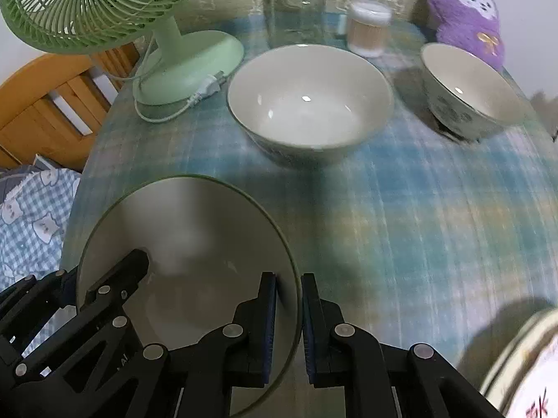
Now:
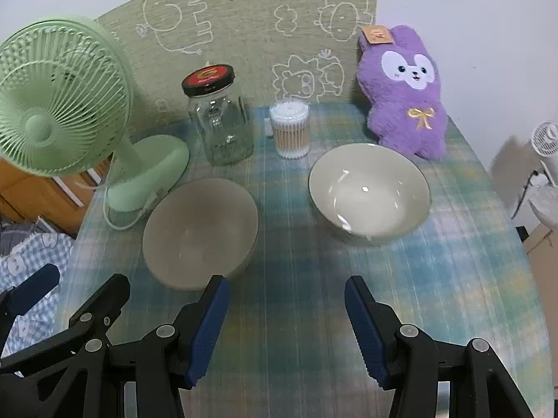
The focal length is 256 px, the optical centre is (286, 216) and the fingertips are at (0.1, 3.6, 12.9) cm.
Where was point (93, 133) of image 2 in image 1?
out of view
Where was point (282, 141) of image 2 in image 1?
[361, 38]
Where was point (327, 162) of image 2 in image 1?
[434, 55]
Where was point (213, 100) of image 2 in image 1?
out of view
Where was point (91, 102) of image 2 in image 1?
out of view
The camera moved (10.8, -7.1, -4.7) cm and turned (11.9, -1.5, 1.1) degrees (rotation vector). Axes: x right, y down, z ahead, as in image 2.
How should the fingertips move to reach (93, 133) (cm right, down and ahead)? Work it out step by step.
Same point in image 1: out of view, so can't triangulate
Depth by eye ≈ 20.7 cm
Right of the camera ≈ -20.8 cm
Down from the camera ≈ -8.9 cm
Offset = (right, down, depth) − fingertips = (-20.8, -8.9, 20.7) − (0.1, 3.6, 12.9) = (-20.9, -12.5, 7.8) cm
Between the fingers? no
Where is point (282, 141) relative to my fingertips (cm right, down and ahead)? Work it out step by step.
Same point in image 1: (361, 38)
Lens distortion: too large to triangulate
Depth by eye ≈ 35.1 cm
Right of the camera ≈ -0.5 cm
Down from the camera ≈ -10.6 cm
Offset = (right, down, depth) − fingertips = (-0.5, -10.6, 35.1) − (0.1, 3.6, 12.9) = (-0.6, -14.2, 22.2) cm
Between the fingers? no
